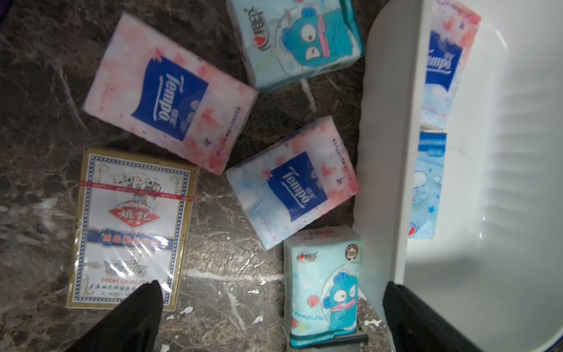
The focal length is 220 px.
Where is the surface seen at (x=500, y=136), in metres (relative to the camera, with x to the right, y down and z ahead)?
(0.193, -0.033, 0.197)

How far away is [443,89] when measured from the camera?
0.145 metres

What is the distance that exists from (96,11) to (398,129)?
18.0 centimetres

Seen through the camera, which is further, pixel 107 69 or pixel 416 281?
pixel 416 281

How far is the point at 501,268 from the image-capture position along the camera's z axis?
19.5cm

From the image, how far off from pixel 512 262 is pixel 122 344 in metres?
0.275

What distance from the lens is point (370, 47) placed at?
15.2 cm

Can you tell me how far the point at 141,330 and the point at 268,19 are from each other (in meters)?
0.145

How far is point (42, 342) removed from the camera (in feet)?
0.459

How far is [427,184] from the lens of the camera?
0.504 feet

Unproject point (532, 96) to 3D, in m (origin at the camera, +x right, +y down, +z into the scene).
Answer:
(0.200, -0.060, 0.178)

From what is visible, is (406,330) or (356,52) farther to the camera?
(356,52)

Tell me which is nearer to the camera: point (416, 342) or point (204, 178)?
point (416, 342)

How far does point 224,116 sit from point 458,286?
234 mm

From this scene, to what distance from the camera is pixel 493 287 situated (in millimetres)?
189

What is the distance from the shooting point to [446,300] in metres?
0.186

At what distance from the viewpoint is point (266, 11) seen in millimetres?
118
